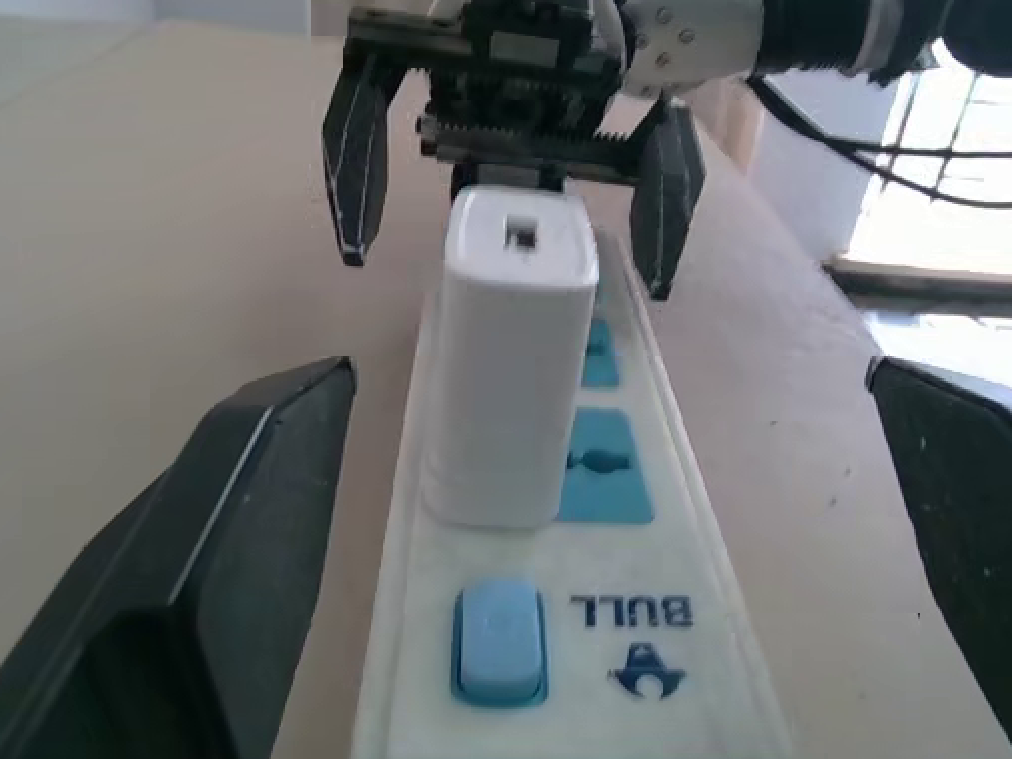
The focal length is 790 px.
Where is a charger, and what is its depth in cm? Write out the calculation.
Pixel: (510, 355)
Edge pixels: (433, 349), (582, 367)
Size in pixels = √((582 − 433)² + (367 − 349)²) = 150 px
Real size ≈ 2.3 cm
Distance = focal length × real size / size in pixels = 790 × 2.3 / 150 = 12.1 cm
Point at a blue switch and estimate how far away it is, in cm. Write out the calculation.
Pixel: (499, 641)
Edge pixels: (451, 643), (544, 643)
Size in pixels = 544 − 451 = 93 px
Real size ≈ 1.2 cm
Distance = focal length × real size / size in pixels = 790 × 1.2 / 93 = 10.2 cm
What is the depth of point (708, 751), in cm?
9.8
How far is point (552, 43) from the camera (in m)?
0.20
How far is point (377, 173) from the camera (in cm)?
18.8
